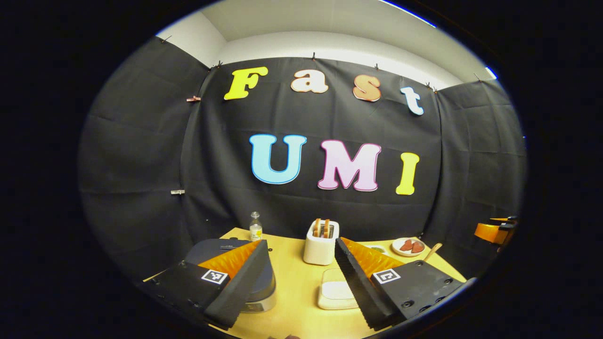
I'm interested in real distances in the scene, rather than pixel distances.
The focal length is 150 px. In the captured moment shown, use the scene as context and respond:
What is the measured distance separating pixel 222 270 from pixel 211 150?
0.971m

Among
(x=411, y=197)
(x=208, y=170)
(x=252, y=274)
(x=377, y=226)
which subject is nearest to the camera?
(x=252, y=274)

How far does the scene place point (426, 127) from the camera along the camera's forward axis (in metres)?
0.676

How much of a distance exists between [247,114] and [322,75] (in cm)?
56.8

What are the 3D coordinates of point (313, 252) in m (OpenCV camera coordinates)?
(0.048, 0.347, 0.508)

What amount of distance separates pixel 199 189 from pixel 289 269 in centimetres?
79.0

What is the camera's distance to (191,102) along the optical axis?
31.12 inches

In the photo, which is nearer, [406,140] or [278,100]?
[406,140]

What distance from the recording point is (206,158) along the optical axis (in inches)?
33.63

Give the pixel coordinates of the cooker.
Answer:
(202,252)

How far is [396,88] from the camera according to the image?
2.316 feet

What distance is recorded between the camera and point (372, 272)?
0.209ft

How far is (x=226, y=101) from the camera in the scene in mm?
855

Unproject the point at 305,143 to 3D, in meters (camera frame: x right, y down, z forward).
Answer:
(0.022, -0.187, 0.815)

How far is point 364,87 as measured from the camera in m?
0.723

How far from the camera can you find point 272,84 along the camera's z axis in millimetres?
821

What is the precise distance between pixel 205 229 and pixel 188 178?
41.9 centimetres

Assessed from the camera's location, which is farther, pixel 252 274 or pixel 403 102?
pixel 403 102
